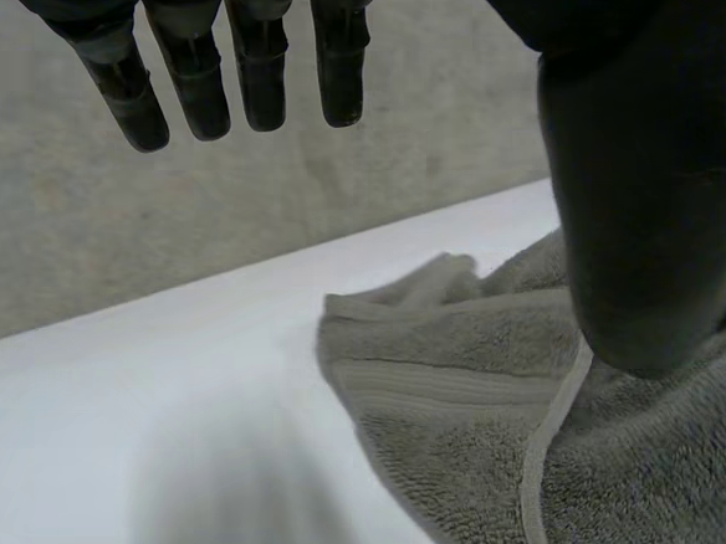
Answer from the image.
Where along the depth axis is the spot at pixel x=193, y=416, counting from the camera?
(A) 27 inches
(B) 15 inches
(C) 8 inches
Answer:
B
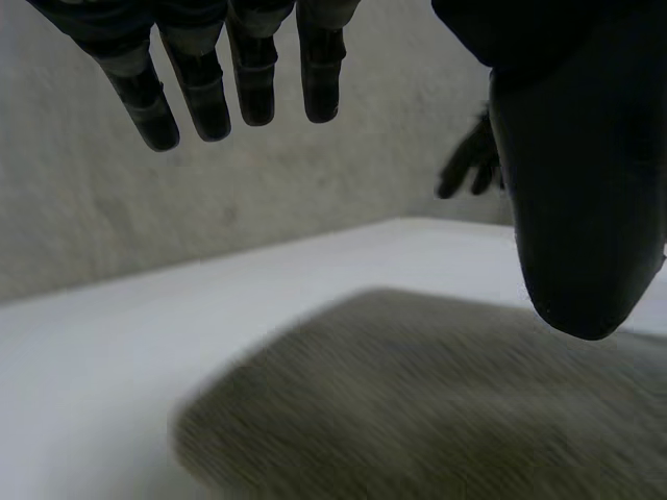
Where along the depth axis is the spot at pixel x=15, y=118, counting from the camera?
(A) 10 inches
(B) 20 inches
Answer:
B
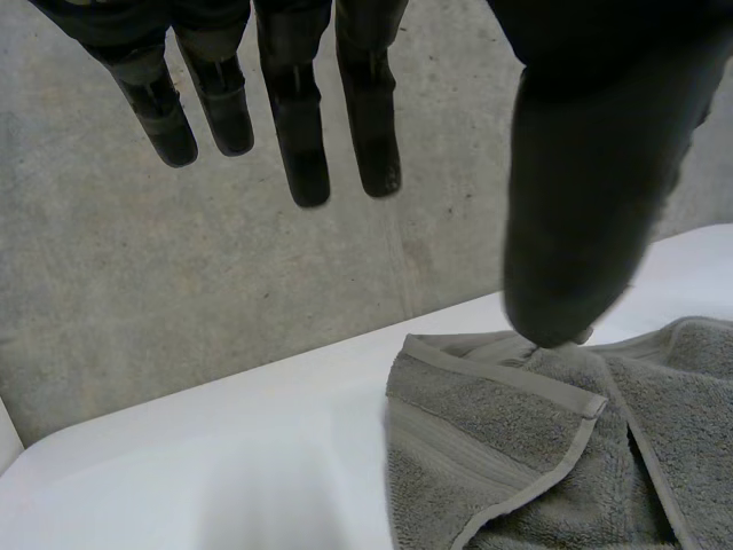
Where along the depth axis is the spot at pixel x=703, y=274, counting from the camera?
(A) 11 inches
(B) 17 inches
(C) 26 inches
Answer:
C
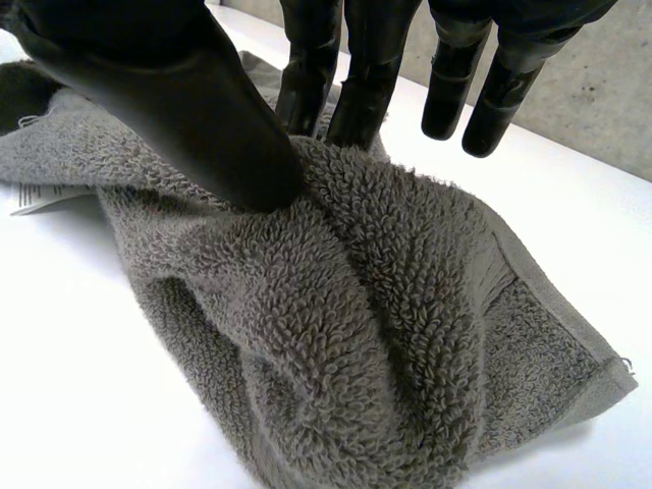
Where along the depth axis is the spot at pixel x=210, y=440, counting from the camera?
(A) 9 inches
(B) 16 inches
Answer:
A
